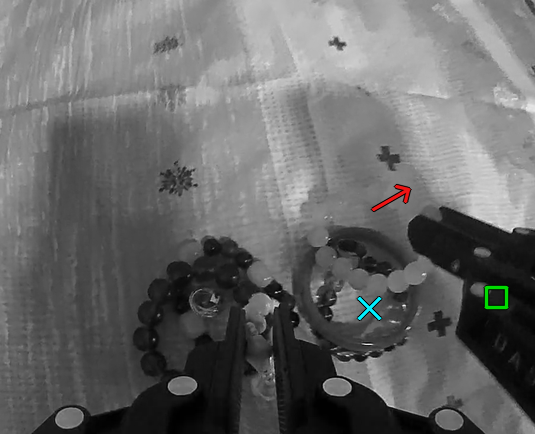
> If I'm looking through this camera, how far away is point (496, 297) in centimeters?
9.2 centimetres.
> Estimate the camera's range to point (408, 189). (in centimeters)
23.1 centimetres.
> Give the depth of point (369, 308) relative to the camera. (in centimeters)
19.8 centimetres.
